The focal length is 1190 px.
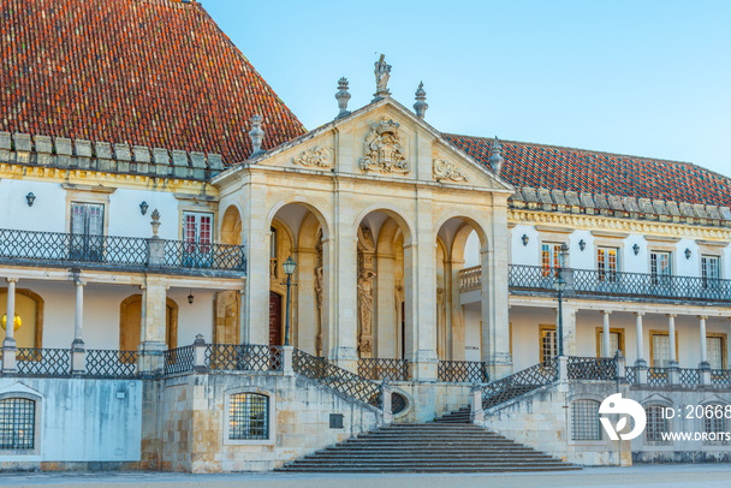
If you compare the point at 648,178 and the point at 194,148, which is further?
the point at 648,178

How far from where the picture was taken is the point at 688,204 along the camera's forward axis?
46362 mm

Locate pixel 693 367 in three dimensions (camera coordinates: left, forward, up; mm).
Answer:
(-12574, 45596, -4730)

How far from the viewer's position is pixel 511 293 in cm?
4015

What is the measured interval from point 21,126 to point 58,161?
5.95ft

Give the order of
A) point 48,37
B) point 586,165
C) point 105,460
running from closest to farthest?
point 105,460 < point 48,37 < point 586,165

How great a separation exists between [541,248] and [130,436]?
1715 centimetres

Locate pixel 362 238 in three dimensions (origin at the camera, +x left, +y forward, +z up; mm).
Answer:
(101, 40194, 182)

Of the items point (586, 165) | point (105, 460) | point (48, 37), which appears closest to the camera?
point (105, 460)

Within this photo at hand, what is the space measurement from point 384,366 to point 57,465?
10155mm

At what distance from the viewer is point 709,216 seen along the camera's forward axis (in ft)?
153

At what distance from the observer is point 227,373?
31352mm

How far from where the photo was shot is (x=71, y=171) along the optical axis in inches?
1413

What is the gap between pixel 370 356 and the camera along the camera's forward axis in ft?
129

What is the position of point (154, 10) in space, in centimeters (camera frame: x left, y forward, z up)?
(747, 4232, 828)

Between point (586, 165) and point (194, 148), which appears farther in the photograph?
point (586, 165)

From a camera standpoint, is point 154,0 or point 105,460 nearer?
point 105,460

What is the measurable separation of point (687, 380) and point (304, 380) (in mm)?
15803

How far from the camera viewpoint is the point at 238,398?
31.6 m

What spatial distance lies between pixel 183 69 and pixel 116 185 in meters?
6.22

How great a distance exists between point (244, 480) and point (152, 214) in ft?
38.1

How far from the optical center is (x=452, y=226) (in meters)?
40.9

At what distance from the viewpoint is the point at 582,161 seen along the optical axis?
158ft
